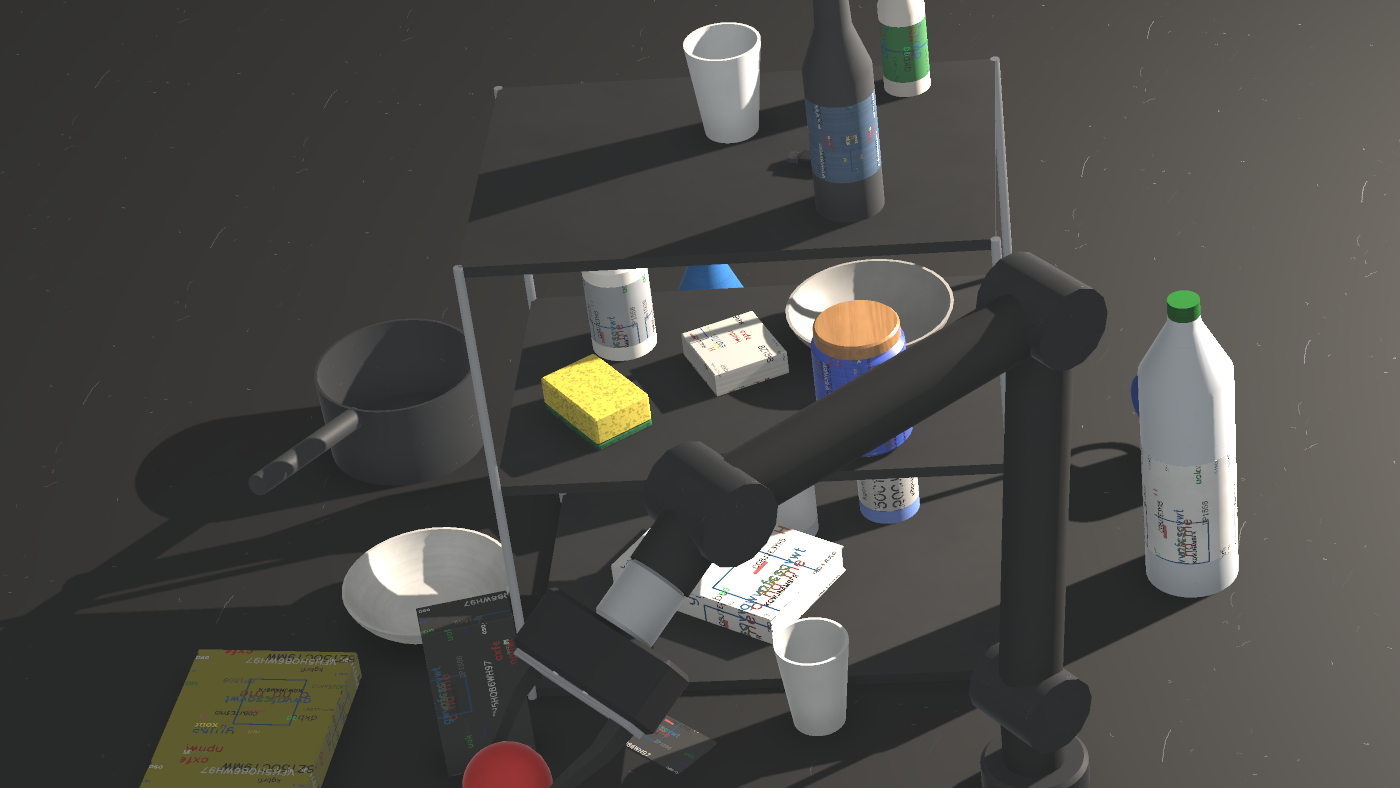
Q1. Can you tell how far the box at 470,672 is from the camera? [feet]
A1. 10.3 feet

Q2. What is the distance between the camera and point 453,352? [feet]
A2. 12.1 feet

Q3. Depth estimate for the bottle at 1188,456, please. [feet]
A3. 10.5 feet

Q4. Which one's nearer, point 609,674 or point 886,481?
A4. point 609,674

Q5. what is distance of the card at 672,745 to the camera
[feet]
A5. 10.5 feet

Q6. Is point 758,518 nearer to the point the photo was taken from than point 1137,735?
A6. yes

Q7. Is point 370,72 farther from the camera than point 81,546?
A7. yes

